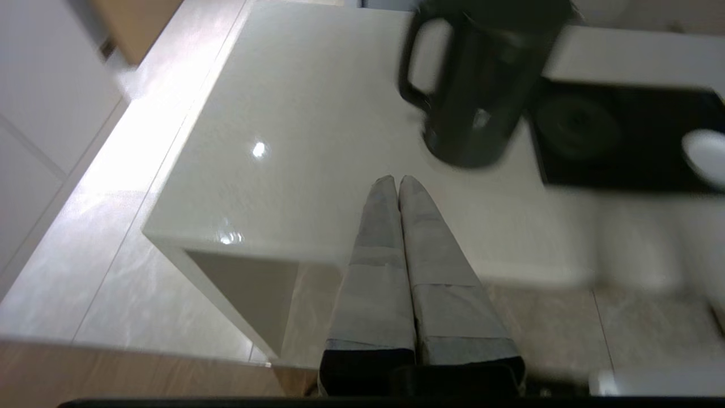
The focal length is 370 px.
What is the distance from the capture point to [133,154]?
1.763m

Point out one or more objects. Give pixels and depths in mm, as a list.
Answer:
- tall black kettle (481,85): 454 mm

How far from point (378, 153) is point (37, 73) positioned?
5.391 ft

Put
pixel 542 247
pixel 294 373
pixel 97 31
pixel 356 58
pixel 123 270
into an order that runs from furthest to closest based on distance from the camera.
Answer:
1. pixel 97 31
2. pixel 123 270
3. pixel 294 373
4. pixel 356 58
5. pixel 542 247

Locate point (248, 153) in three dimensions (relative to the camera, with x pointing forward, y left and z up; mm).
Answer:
(575, 181, 88)

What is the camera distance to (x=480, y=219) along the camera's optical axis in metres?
0.522

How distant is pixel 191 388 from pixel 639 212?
1363mm

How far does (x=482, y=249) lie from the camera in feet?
1.623

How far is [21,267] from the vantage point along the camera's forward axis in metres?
1.477

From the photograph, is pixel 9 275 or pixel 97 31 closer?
pixel 9 275

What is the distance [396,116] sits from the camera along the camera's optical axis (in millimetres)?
633

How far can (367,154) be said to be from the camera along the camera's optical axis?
0.583m

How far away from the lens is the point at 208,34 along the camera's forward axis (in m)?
2.227

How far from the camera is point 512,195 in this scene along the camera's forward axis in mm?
546

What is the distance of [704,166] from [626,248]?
230mm

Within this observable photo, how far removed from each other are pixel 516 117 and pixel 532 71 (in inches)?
3.04

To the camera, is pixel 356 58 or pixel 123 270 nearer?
pixel 356 58

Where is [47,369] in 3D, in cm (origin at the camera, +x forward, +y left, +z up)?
(127.7, 111.8, -56.5)
